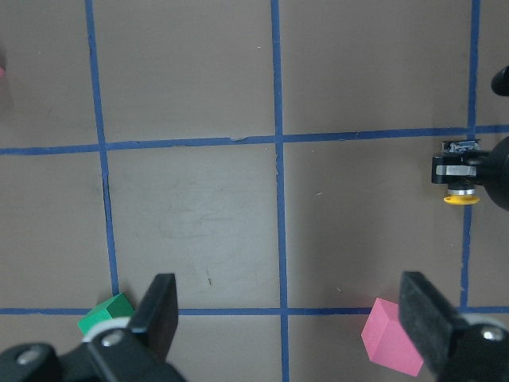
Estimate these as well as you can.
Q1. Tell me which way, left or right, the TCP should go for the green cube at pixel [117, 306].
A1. left

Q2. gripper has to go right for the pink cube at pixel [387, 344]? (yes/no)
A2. yes

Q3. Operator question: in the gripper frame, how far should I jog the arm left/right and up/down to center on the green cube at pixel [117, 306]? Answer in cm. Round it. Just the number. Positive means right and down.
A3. [-22, 19]

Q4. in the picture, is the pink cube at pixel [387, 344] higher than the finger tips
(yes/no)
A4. no

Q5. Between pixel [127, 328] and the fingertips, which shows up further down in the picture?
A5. pixel [127, 328]

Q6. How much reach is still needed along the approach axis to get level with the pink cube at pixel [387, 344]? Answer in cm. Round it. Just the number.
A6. 26

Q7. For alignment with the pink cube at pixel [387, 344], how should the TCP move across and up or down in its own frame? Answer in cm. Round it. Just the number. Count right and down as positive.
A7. [14, 20]

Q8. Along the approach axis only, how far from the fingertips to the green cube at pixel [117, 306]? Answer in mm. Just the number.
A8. 313

